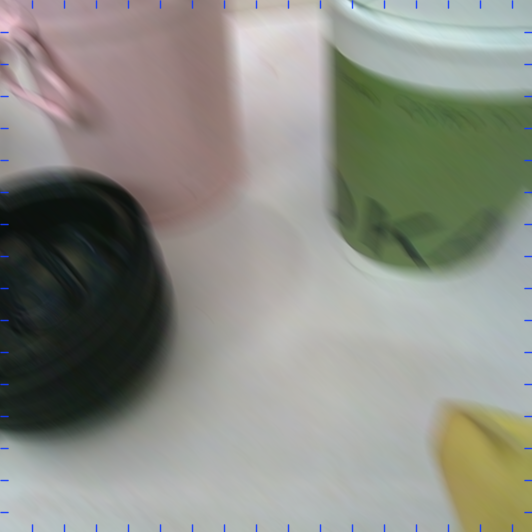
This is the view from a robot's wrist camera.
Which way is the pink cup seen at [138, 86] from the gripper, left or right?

left

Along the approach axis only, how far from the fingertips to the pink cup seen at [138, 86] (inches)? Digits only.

4.4

